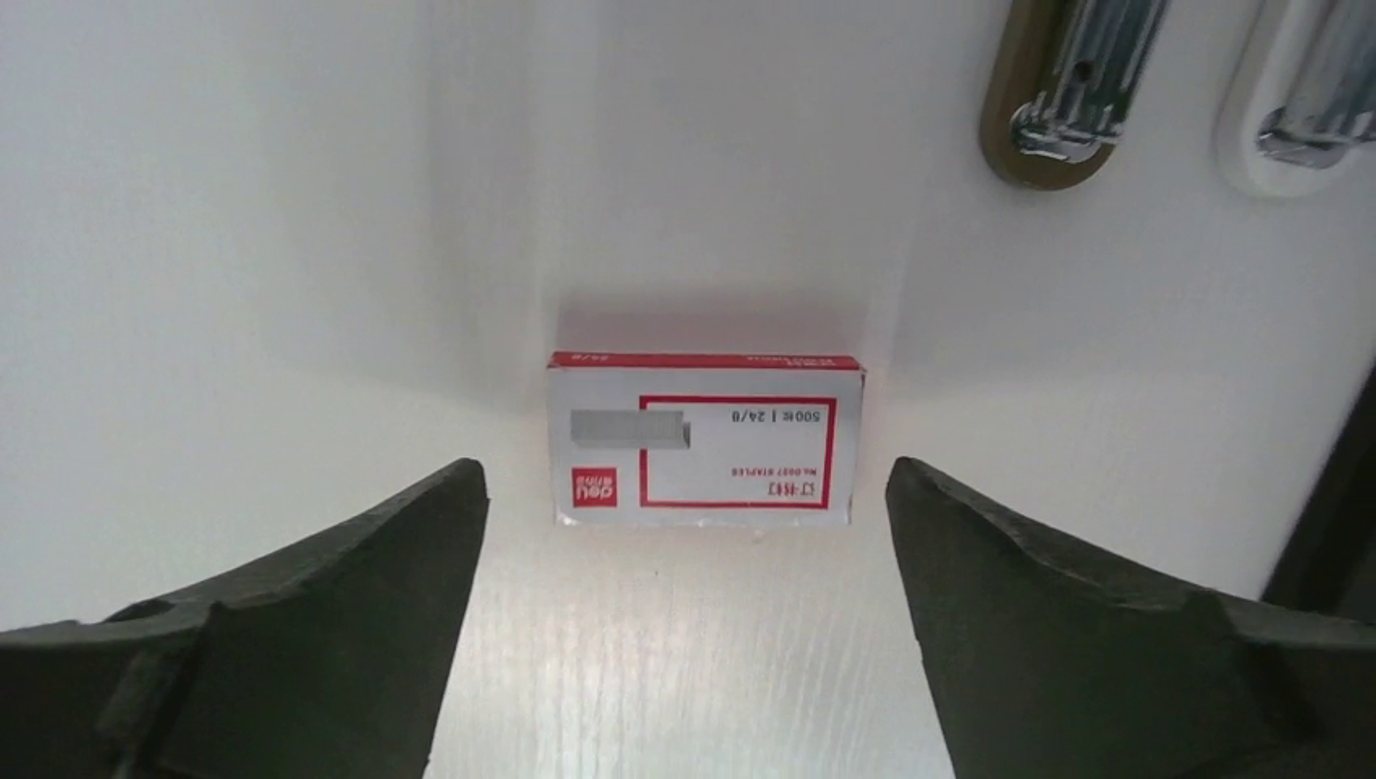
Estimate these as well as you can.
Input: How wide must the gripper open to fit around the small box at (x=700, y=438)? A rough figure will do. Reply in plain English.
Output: Maybe 4 cm.
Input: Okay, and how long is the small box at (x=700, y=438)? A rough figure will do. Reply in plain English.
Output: Roughly 7 cm.
